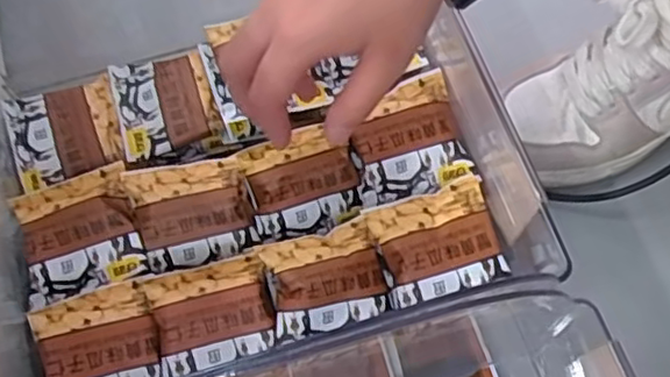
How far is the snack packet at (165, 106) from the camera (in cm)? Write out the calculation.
Opposite edges: (116, 114), (211, 93)
Real size ≈ 6.3 cm
Size in the image = sqrt((211 - 116)^2 + (114 - 93)^2) = 97 px
Focal length ≈ 680 px
Depth = focal length * real size / size in the image = 680 * 6.3 / 97 = 44.2 cm
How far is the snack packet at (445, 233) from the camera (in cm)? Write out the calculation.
Opposite edges: (381, 261), (493, 223)
Real size ≈ 6.5 cm
Size in the image = sqrt((493 - 381)^2 + (261 - 223)^2) = 118 px
Depth = focal length * real size / size in the image = 680 * 6.5 / 118 = 37.5 cm
